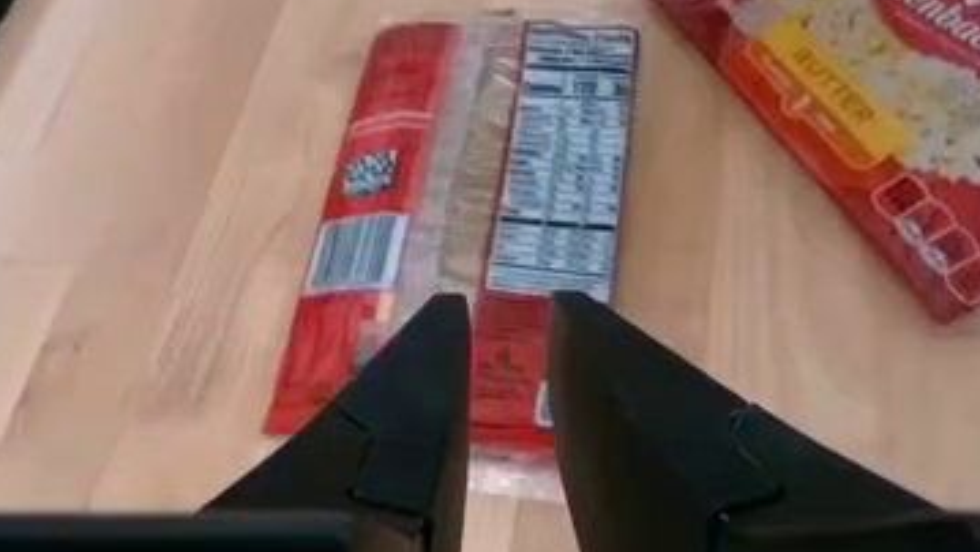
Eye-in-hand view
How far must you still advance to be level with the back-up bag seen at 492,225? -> 16.8 cm
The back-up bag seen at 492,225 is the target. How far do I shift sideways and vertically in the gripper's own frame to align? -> right: 0.9 cm, down: 5.2 cm
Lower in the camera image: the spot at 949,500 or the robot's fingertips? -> the spot at 949,500
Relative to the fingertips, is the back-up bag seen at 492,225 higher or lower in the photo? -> higher
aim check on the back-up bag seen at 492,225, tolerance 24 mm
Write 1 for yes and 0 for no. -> 0
